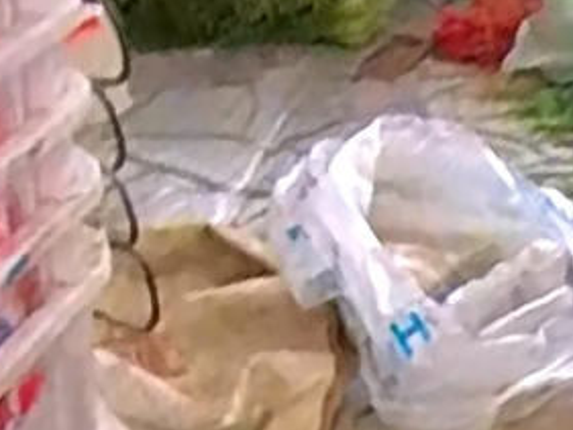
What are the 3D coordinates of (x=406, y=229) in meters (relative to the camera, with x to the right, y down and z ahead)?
(0.166, 0.020, 1.770)

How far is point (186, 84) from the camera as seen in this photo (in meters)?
2.44

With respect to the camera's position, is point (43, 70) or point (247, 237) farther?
point (247, 237)

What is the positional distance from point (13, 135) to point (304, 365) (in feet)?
2.14

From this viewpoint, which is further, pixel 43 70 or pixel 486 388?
pixel 486 388

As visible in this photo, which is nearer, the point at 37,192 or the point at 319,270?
the point at 37,192

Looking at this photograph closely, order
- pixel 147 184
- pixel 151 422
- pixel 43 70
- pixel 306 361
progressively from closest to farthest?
pixel 43 70 < pixel 151 422 < pixel 306 361 < pixel 147 184

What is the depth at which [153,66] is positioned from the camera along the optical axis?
250.1cm

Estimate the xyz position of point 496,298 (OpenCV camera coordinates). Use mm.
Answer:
(263, 105, 1608)

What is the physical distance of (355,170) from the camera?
187.7cm

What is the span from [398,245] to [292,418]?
1.228 ft

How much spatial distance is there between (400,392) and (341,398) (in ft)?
0.35

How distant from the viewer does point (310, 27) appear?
9.349 feet

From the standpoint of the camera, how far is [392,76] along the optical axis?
8.486 ft

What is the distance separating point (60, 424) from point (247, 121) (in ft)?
4.19

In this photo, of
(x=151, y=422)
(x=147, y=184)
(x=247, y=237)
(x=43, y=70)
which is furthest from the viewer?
(x=147, y=184)

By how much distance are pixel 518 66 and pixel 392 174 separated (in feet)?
2.14

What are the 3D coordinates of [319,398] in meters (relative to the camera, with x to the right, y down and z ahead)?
(0.039, 0.217, 1.519)

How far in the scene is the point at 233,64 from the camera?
2.53 meters

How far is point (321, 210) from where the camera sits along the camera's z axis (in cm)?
166.4

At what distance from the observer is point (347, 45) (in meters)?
2.57

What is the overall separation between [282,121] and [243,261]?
620mm

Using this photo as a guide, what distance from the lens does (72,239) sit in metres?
1.10
